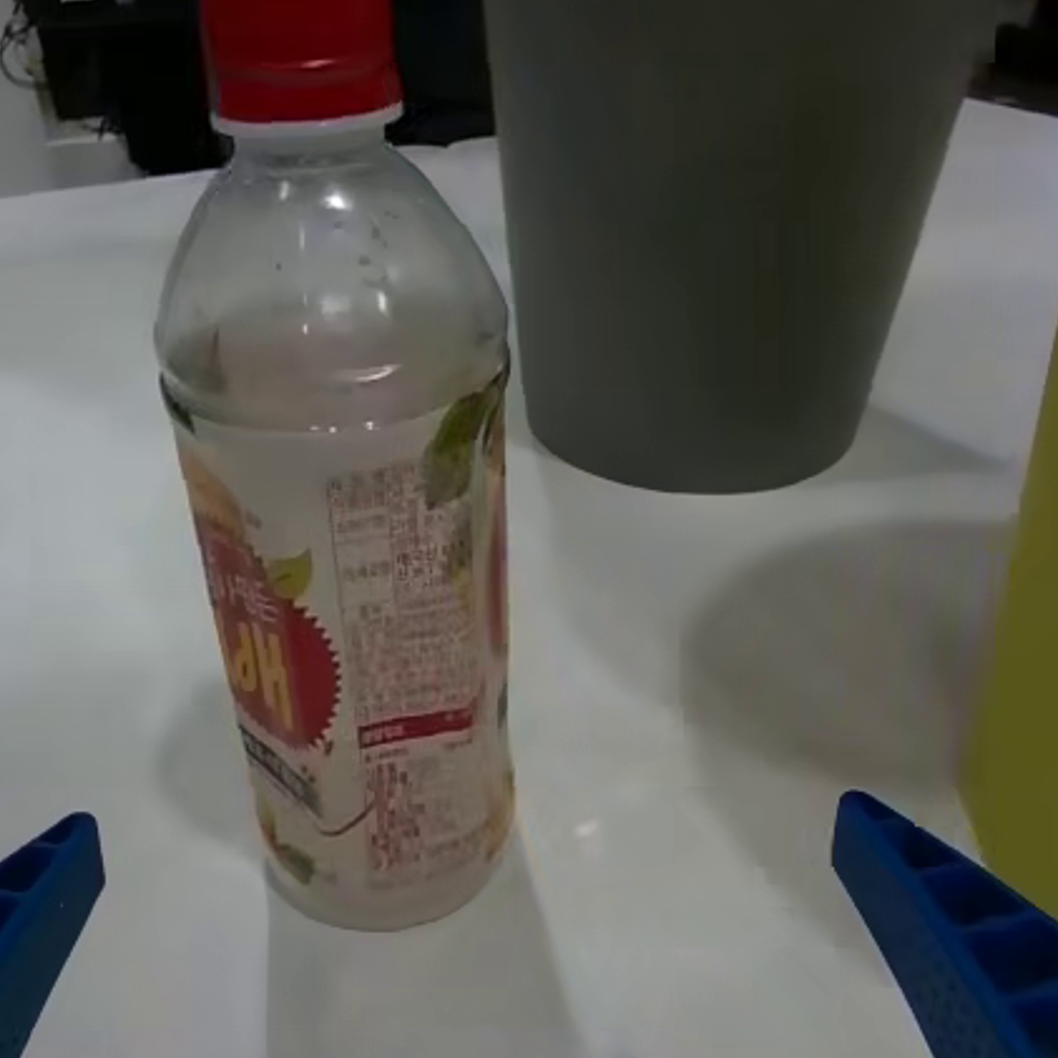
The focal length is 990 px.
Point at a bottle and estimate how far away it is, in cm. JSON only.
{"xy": [335, 375], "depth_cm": 16.5}
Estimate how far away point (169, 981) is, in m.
0.237
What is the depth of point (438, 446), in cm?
17.7
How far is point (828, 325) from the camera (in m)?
0.380
